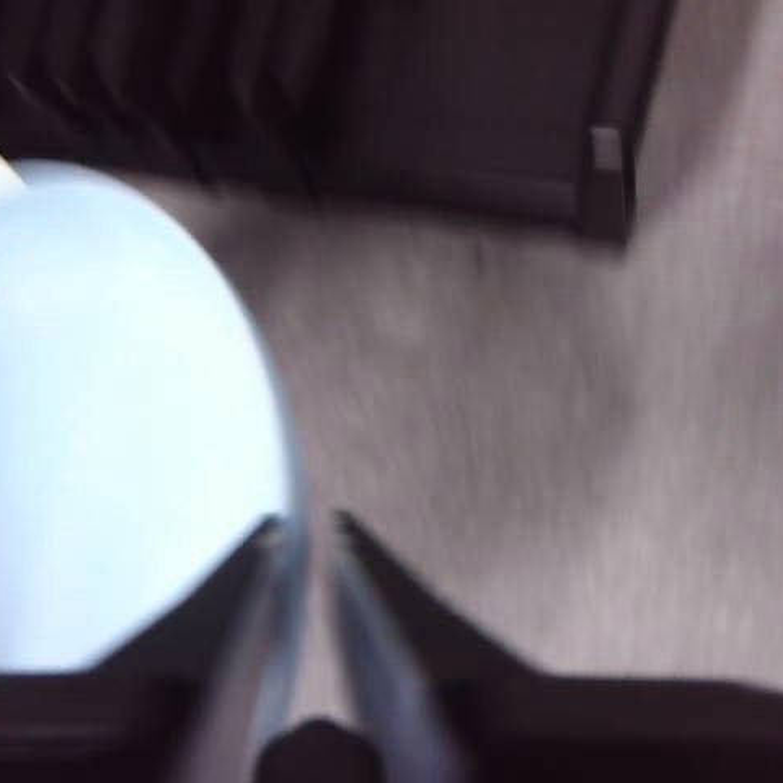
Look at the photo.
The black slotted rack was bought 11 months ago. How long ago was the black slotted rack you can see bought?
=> 11 months ago
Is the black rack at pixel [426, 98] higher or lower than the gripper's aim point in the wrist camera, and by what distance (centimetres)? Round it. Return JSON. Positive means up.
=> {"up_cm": 7}
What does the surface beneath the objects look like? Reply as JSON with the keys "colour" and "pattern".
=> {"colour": "greyish brown", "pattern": "mottled lighter and darker patches"}
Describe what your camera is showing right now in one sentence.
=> My two dark gripper fingers are at the edge of a smooth, pale bluish-white rounded object, with a black slotted rack behind it on a greyish surface, and the view is blurred.
